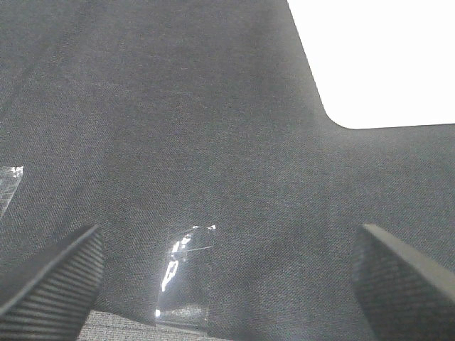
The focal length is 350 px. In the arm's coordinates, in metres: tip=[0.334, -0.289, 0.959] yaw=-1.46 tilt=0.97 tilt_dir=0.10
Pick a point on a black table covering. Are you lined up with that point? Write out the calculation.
Black table covering: at (178, 121)
Spot straight below the gripper: below the picture
Gap right in the picture: about -0.048 m
Gap up in the picture: about 0.234 m
Picture right, in the arm's axes = (cos(yaw), sin(yaw)) = (cos(-1.46), sin(-1.46)) = (0.111, -0.994)
Picture up, in the arm's axes = (-sin(yaw), cos(yaw)) = (0.994, 0.111)
Move = gap right * picture right + gap up * picture up = -0.048 * (0.111, -0.994) + 0.234 * (0.994, 0.111) = (0.227, 0.074) m
Target = tip + move = (0.334, -0.289) + (0.227, 0.074) = (0.561, -0.215) m
Length of the move = sqrt(0.227^2 + 0.074^2) = 0.239 m
Lined up (within 0.02 m)? 0.239 >= 0.02, so no
